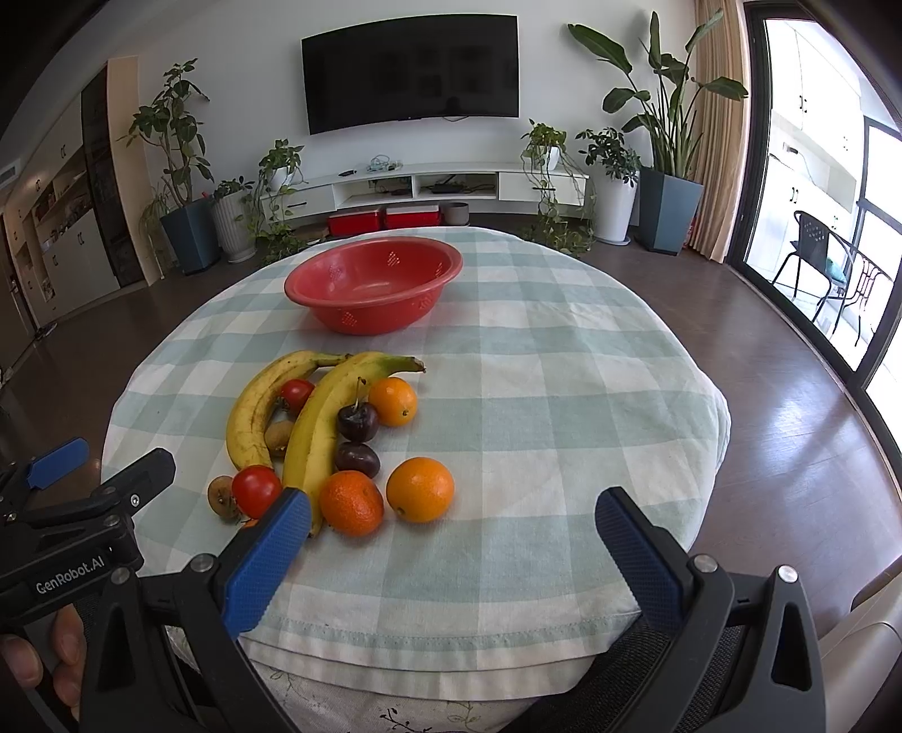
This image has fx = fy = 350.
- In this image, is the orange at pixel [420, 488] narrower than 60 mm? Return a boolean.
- true
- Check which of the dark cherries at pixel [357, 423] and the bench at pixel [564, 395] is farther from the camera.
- the bench
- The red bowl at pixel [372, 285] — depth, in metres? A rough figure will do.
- 0.43 m
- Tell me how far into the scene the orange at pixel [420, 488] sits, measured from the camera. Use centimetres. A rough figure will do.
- 19 cm
